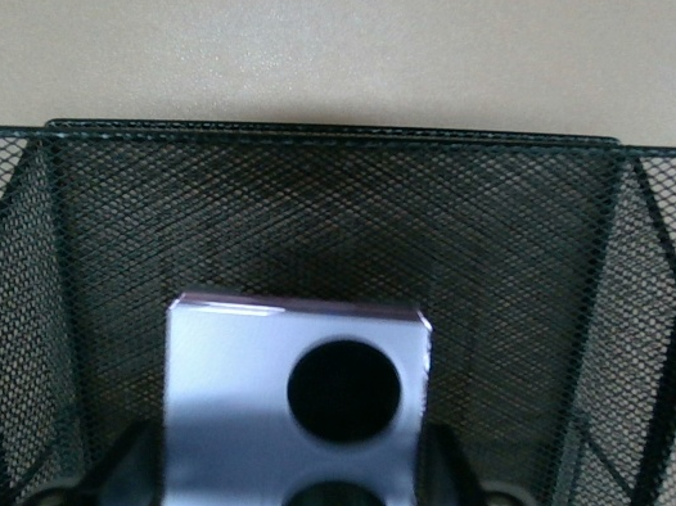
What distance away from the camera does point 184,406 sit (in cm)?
13.3

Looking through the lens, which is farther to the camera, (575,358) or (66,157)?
(575,358)

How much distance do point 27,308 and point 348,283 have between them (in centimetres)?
13.3

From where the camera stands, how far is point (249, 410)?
134 millimetres

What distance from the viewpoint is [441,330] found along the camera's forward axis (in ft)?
0.773

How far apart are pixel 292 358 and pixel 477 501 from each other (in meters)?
0.056

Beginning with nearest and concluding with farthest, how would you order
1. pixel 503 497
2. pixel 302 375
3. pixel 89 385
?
1. pixel 503 497
2. pixel 302 375
3. pixel 89 385

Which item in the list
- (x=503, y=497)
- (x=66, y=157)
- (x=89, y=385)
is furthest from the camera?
(x=89, y=385)

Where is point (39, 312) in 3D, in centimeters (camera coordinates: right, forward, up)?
(-12.4, 20.3, -2.5)

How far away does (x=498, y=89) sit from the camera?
209 mm

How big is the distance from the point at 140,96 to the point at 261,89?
0.161 feet

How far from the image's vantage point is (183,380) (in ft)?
0.438

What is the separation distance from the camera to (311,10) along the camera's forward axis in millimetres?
196

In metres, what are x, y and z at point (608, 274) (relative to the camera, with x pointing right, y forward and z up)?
(0.122, 0.226, -0.010)

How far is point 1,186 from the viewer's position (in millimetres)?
208

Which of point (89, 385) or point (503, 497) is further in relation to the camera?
point (89, 385)

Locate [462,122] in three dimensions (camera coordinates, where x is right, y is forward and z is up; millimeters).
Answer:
(52, 212, 55)

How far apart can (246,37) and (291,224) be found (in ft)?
0.254

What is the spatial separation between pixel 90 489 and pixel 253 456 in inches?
1.59

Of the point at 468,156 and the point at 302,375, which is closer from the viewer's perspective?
the point at 302,375

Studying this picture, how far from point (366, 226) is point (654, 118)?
133 millimetres

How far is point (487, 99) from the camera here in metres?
0.210

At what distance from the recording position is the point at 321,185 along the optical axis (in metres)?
0.213
